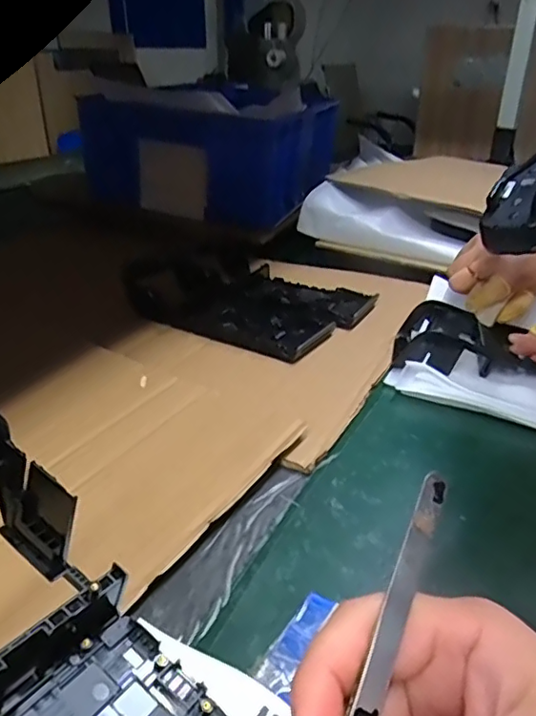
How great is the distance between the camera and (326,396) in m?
0.444

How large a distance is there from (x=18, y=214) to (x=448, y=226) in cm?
64.1

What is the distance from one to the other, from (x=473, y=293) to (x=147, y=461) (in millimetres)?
338

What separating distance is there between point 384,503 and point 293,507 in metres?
0.059

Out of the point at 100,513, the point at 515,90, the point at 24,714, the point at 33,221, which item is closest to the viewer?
the point at 24,714

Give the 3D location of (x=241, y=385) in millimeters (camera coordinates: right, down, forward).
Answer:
(-21, 22, 461)

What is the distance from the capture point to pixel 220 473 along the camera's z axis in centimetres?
35.5

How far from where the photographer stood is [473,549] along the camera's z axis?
1.109 ft

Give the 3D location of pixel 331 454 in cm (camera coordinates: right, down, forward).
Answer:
(4.5, 6.8, 39.9)

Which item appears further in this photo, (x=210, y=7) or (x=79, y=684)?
(x=210, y=7)

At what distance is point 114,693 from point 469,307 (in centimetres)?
45.8

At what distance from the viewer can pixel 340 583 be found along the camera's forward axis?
0.306m

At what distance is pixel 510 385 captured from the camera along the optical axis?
468 mm

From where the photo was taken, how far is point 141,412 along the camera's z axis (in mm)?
422

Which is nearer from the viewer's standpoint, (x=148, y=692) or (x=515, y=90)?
(x=148, y=692)

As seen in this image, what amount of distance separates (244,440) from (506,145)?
1.442 metres

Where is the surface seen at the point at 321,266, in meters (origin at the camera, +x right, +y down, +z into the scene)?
(0.070, -0.119, 0.738)

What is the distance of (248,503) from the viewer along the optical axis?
35.5 centimetres

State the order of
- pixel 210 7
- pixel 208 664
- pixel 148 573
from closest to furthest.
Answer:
pixel 208 664 → pixel 148 573 → pixel 210 7

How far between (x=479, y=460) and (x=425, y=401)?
7.1cm

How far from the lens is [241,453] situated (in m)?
0.374

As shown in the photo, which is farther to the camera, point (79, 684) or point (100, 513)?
point (100, 513)

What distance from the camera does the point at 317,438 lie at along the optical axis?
40.2 cm
